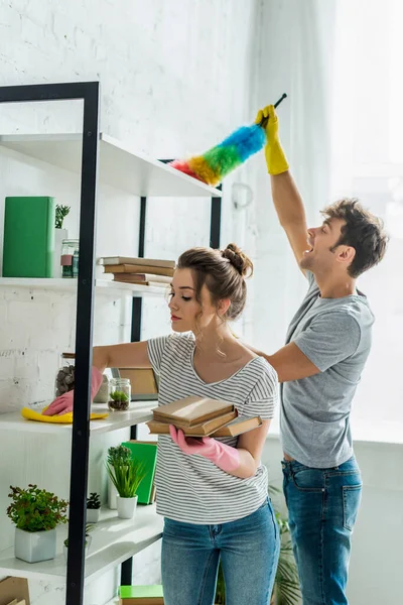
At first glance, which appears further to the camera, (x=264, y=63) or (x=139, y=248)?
(x=264, y=63)

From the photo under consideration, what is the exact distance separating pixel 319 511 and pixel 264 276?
152 cm

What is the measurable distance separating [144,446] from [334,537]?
615mm

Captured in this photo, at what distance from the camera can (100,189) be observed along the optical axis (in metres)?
2.34

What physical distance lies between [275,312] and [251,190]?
0.55 meters

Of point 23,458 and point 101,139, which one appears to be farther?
point 23,458

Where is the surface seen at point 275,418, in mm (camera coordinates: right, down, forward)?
(327, 514, 3486)

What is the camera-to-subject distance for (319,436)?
87.2 inches

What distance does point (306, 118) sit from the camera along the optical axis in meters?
3.45

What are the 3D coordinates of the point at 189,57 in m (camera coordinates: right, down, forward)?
(-0.04, -0.92, 2.99)

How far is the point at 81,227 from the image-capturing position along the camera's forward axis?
5.36ft

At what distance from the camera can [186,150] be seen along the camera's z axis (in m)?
2.98

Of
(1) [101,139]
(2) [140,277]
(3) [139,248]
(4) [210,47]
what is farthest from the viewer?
(4) [210,47]

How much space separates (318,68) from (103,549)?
234 centimetres

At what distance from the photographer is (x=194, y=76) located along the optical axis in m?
3.04

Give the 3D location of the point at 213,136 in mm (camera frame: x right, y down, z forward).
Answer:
(47, -674, 3209)

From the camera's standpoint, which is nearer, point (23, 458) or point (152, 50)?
point (23, 458)

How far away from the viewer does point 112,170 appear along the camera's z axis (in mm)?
2135

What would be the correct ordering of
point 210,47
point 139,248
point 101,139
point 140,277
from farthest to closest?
point 210,47 → point 139,248 → point 140,277 → point 101,139

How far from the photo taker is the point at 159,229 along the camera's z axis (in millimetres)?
2807

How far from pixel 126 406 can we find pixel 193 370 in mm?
238

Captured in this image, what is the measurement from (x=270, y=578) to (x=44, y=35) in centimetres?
144

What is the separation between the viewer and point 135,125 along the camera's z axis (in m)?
2.55
